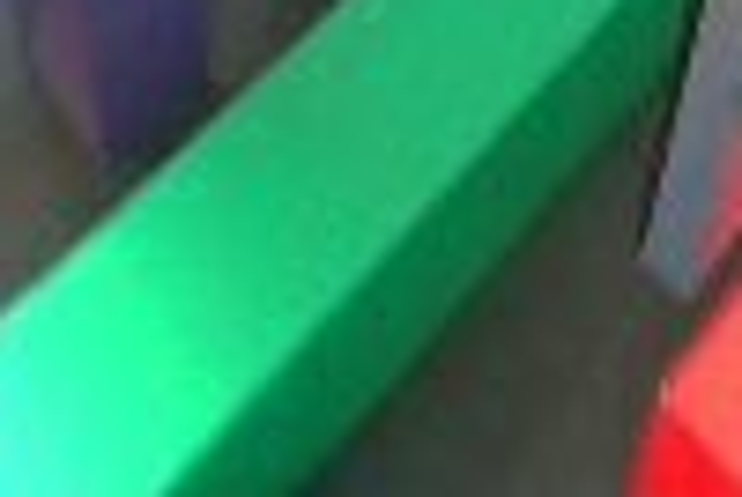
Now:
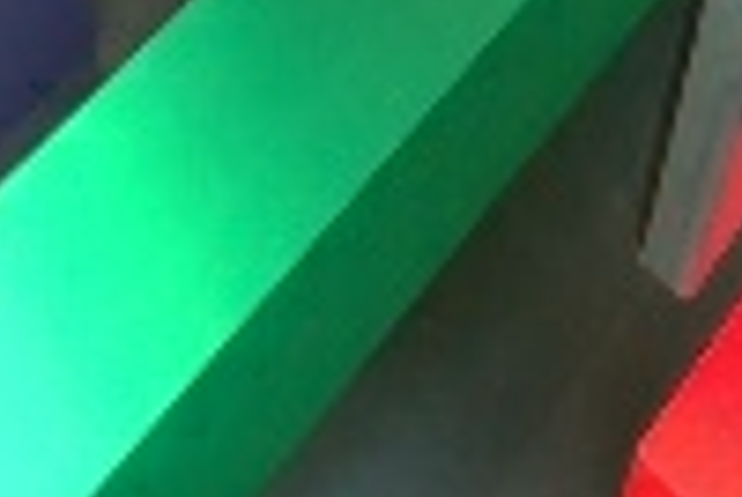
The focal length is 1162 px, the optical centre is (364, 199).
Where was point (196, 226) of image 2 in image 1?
[319, 206]
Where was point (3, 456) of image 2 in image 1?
[175, 370]
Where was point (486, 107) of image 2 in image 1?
[539, 131]
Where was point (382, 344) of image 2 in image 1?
[447, 320]
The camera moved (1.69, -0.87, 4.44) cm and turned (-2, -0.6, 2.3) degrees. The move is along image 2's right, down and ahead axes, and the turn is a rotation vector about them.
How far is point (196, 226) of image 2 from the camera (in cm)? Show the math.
Match in image 1: (319, 206)
Lens distortion: small
Corrected for the turn = (319, 206) rotated by (2, 0.6, -2.3) degrees = (331, 167)
Parallax in x = 331 - 196 = 135 px
Pixels from centre = 331 - 364 = -33 px
Depth = (focal length * move right - pixels from centre * move ahead) / parallax = (1162 * 1.69 - (-33) * 4.44) / 135 = (1963.78 - (-146.52)) / 135 = 2110.3 / 135 = 15.6 cm
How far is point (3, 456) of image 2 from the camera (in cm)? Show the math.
Match in image 1: (175, 370)
Lens distortion: small, but non-square pixels can throw off triangulation
Depth ~ 14.3 cm
